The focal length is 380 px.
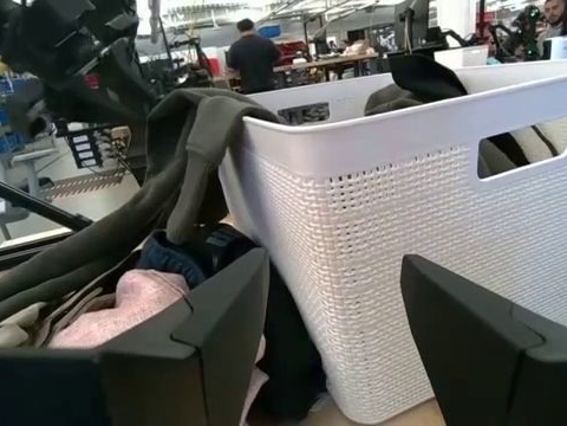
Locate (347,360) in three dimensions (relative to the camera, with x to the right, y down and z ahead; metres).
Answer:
(0.038, 0.087, 0.224)

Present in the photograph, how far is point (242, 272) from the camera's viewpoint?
0.296 feet

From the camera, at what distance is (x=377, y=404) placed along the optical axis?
0.241 meters

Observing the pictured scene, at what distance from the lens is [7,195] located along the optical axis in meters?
0.660

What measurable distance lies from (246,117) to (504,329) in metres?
0.198

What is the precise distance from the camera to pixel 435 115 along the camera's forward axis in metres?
0.173

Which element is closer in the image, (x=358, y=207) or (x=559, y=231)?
(x=358, y=207)

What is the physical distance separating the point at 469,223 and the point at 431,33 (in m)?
3.993

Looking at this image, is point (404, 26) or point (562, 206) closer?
point (562, 206)

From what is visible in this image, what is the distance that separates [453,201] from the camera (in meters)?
0.199

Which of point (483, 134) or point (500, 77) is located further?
point (500, 77)

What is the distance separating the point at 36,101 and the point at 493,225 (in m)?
0.424

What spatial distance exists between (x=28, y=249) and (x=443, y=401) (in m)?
0.800

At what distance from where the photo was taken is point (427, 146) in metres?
0.179

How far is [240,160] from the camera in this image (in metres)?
0.274

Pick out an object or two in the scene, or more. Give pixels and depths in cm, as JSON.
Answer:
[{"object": "white perforated plastic bin", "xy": [440, 225], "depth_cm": 20.2}]

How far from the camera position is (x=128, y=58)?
1.461 feet

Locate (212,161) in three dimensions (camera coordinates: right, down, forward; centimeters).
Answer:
(-4.3, -3.1, 23.6)
